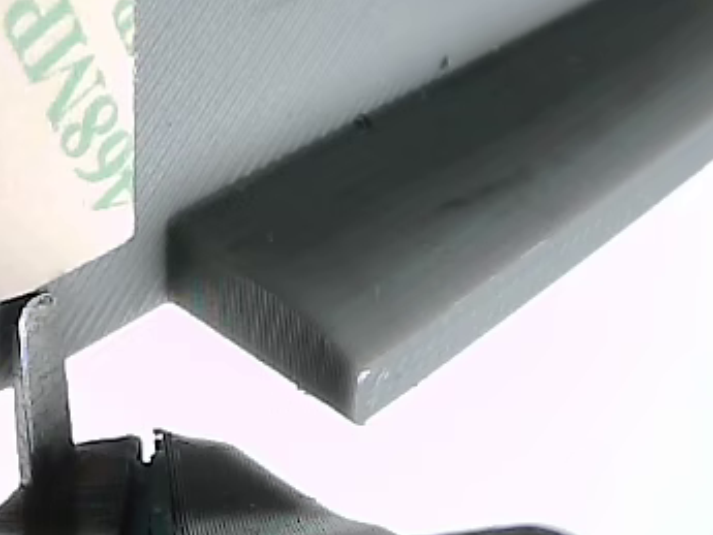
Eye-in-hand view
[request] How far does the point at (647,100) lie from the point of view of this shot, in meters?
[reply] 0.142 m
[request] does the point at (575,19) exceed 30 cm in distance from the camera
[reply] no
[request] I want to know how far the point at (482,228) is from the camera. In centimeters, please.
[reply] 12.1 cm
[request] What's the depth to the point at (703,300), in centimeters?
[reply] 41.6 cm
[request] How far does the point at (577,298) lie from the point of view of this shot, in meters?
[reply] 0.327 m
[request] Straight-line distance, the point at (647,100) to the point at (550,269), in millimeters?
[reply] 26 mm
